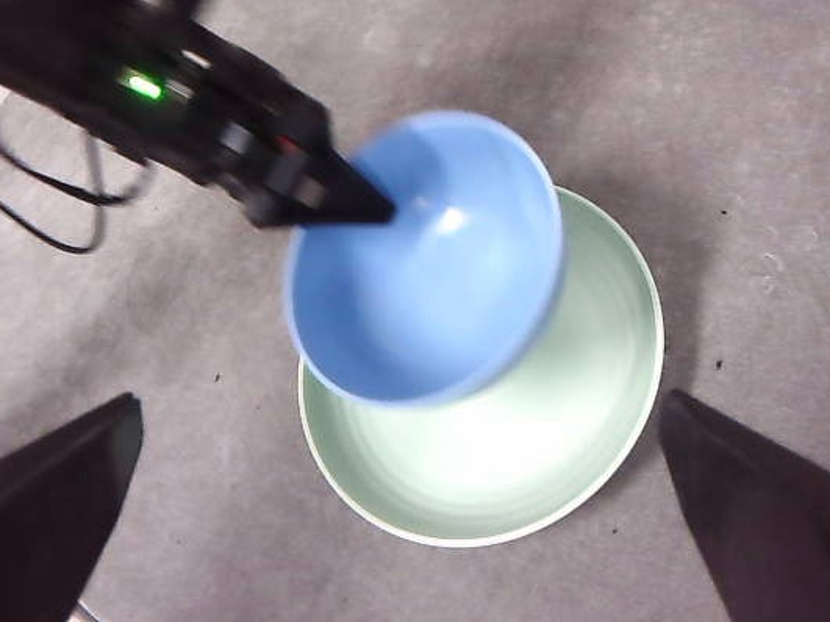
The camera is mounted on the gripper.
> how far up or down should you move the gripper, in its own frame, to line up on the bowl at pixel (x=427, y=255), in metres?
0.062 down
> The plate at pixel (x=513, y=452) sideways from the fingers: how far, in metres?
0.056 right
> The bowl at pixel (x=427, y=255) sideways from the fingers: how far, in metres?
0.013 right
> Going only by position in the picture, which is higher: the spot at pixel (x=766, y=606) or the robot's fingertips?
the robot's fingertips
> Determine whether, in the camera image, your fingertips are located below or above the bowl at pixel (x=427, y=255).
below
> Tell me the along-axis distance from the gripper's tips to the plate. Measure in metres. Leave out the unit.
0.185
